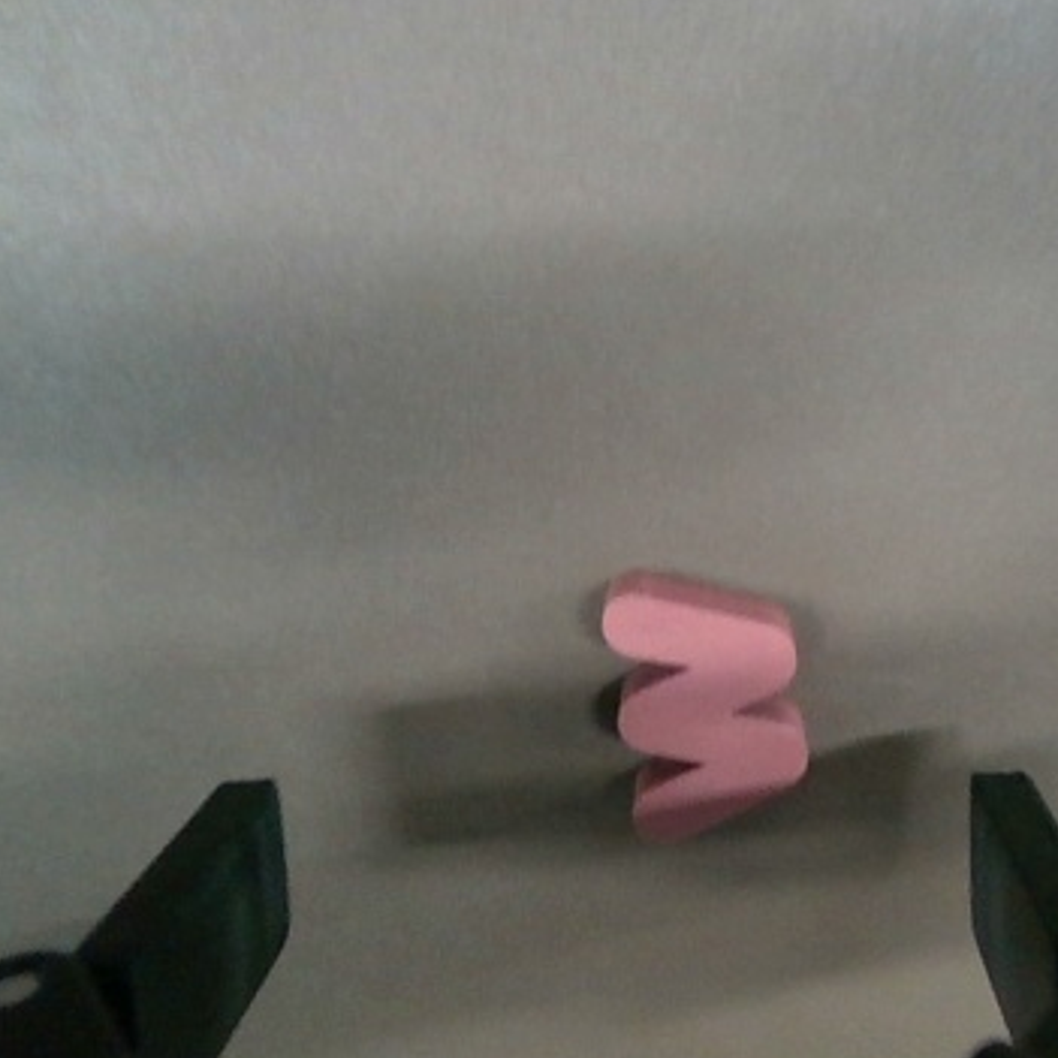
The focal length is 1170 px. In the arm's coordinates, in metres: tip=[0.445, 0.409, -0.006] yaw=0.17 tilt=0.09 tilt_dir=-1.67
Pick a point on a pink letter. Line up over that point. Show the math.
Pink letter: pixel (703, 706)
Where the gripper would land: (628, 791)
Offset right in the picture ≈ 0.011 m
Offset up in the picture ≈ 0.017 m
Picture right, in the arm's axes = (cos(yaw), sin(yaw)) = (cos(0.17), sin(0.17)) = (0.986, 0.169)
Picture up, in the arm's axes = (-sin(yaw), cos(yaw)) = (-0.169, 0.986)
Move = offset right * picture right + offset up * picture up = 0.011 * (0.986, 0.169) + 0.017 * (-0.169, 0.986) = (0.008, 0.019) m
Target = tip + move = (0.445, 0.409) + (0.008, 0.019) = (0.453, 0.428) m
Distance to move = sqrt(0.008^2 + 0.019^2) = 0.021 m
Lined up before moving (within 0.02 m)? 0.021 >= 0.02, so no
